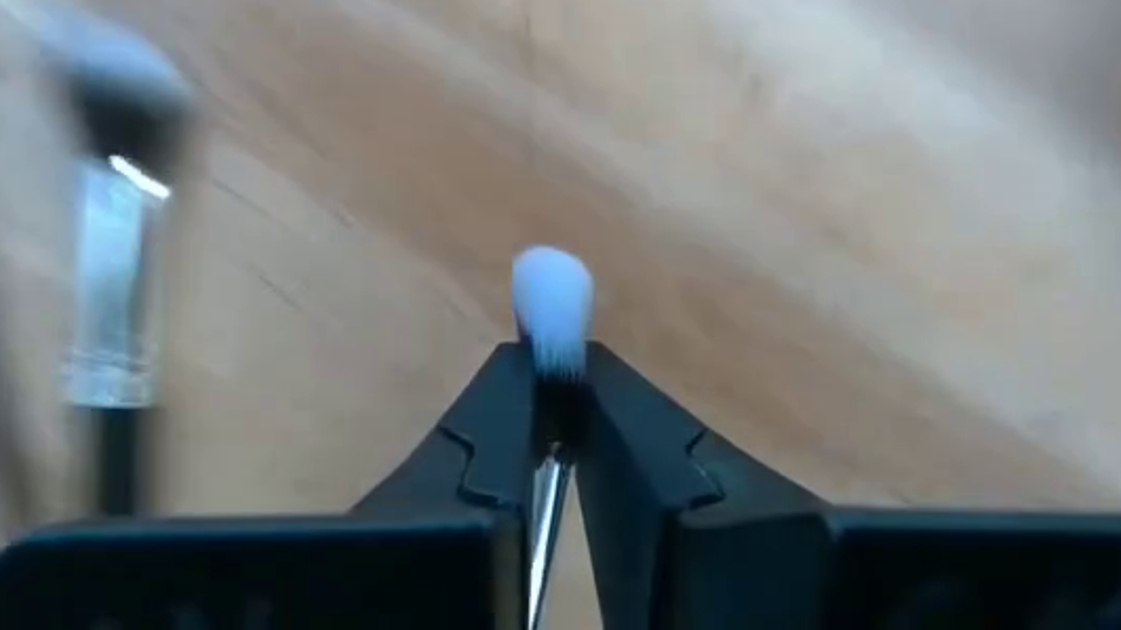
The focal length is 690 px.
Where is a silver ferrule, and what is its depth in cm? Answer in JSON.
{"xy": [110, 365], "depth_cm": 13.5}
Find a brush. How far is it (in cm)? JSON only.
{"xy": [129, 93], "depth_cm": 13.2}
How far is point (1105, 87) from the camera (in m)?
0.141
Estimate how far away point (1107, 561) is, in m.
0.035
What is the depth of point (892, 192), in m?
0.141
